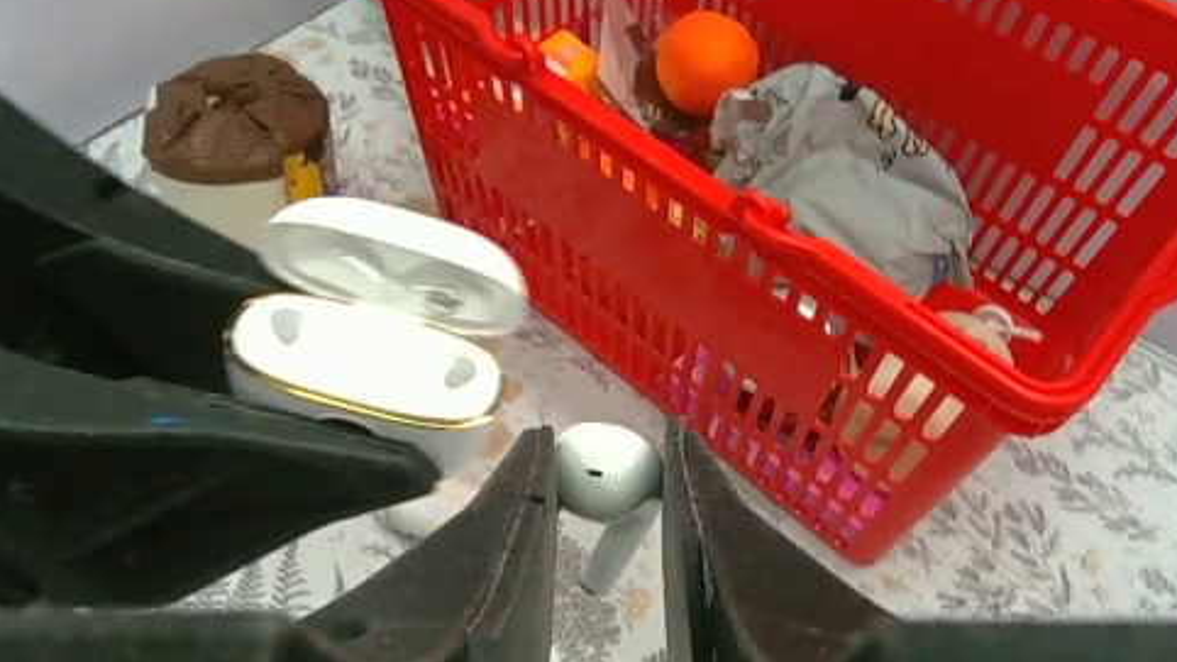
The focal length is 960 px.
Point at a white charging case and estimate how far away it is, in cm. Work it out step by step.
Location: (372, 350)
Edge pixels: (287, 293), (500, 366)
Apparent size = √((500 − 287)² + (366 − 293)²) = 225 px
Real size ≈ 4.4 cm
Distance = focal length × real size / apparent size = 960 × 4.4 / 225 = 18.8 cm
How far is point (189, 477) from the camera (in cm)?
18.8
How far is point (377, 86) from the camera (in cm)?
81.2
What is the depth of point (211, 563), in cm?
20.5
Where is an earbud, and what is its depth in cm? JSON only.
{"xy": [606, 462], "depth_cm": 14.7}
